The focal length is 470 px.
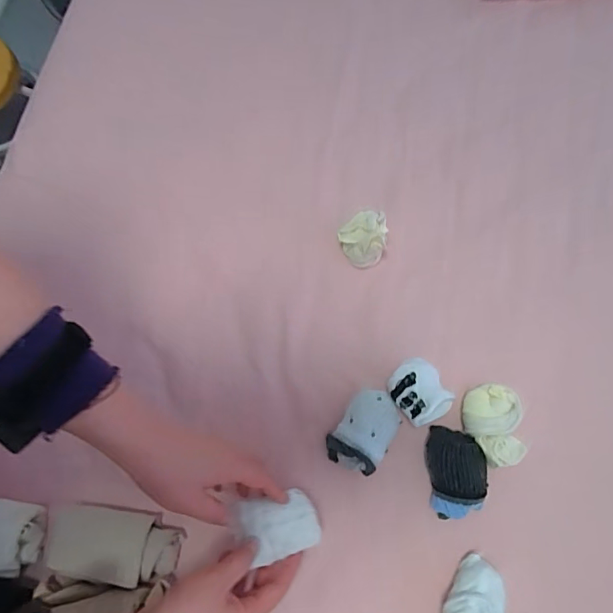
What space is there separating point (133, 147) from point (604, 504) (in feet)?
2.67

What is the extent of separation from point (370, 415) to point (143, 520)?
0.26 meters

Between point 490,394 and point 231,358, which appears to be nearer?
point 490,394

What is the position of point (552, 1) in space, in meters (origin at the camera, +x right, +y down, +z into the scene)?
(0.364, -0.447, 0.669)

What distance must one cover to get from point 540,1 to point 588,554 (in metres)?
0.76

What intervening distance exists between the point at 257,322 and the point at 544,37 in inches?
22.61

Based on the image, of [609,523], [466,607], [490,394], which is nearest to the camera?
[466,607]

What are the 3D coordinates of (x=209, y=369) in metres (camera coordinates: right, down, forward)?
(-0.113, 0.076, 0.570)

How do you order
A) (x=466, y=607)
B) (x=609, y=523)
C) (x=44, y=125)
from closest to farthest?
(x=466, y=607)
(x=609, y=523)
(x=44, y=125)

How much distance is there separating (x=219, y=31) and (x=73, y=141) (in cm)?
34.3

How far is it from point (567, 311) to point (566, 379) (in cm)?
9.2

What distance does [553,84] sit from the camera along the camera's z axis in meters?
0.63

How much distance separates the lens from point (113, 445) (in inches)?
14.23

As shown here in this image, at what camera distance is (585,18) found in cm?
65.0

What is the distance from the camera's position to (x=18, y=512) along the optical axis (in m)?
0.52

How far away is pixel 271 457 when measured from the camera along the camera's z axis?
52.3 cm

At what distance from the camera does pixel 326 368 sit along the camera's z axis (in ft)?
1.86

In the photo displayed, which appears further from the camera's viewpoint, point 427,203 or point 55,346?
point 427,203

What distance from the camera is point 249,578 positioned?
45.4 cm

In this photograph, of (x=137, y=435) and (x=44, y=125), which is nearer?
(x=137, y=435)

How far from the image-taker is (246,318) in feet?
1.95

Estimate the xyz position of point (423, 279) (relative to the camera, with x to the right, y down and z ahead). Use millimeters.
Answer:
(149, -33, 583)

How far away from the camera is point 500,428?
47.4 centimetres
